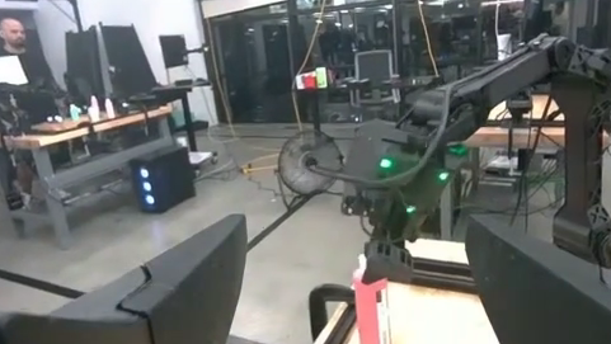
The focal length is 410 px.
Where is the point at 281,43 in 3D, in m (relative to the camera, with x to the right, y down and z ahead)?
(-0.299, -1.623, 5.162)

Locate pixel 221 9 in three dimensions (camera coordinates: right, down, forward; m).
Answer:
(-1.083, -2.115, 5.319)

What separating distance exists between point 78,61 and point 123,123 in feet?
2.58

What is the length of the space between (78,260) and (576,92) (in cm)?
321.7

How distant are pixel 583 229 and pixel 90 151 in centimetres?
370.9

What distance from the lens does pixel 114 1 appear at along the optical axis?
439.2 cm

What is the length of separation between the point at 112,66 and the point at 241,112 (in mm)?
1988

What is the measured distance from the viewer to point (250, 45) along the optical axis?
17.422 ft

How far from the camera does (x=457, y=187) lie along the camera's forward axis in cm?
253.6

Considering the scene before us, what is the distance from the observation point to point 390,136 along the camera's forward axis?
0.47 metres

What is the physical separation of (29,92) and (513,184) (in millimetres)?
3682

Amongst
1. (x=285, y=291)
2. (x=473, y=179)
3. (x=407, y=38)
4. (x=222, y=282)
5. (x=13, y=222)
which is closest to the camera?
(x=222, y=282)

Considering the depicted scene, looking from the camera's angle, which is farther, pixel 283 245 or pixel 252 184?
pixel 252 184

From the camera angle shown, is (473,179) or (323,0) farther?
(323,0)

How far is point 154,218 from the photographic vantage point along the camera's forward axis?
356.2 centimetres

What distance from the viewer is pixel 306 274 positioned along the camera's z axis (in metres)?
2.47

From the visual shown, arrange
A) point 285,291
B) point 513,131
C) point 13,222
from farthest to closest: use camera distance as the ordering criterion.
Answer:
point 13,222 > point 285,291 > point 513,131

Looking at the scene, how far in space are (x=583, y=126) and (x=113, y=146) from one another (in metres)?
3.77

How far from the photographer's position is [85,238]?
3.35 metres

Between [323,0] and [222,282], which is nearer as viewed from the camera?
[222,282]

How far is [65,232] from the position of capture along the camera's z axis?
3.24 m

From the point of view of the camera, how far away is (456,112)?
1.539 feet

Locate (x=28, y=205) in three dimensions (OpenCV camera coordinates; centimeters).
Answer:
(-225.6, 26.7, 347.0)
